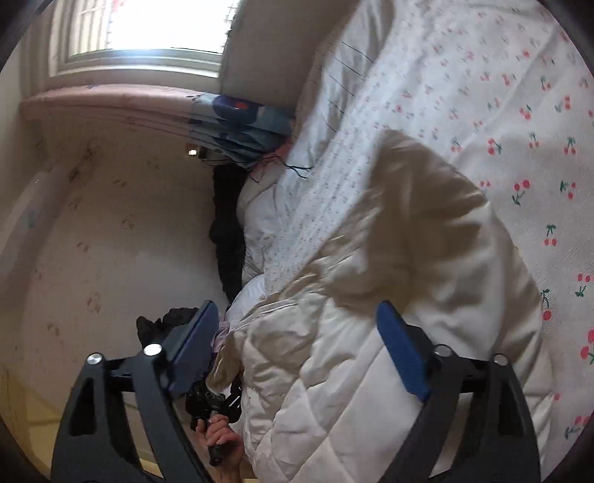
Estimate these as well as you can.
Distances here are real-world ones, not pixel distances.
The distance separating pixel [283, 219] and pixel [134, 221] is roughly 97.9 cm.
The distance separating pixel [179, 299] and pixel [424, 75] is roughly 121.8 cm.
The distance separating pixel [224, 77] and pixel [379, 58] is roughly 78.5 cm.
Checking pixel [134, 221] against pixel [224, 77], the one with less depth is pixel [224, 77].
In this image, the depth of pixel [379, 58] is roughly 31.0 cm.
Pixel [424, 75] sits 17.8 cm from the camera.
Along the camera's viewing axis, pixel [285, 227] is 77.2 cm out.
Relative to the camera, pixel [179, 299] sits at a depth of 102.4 cm.
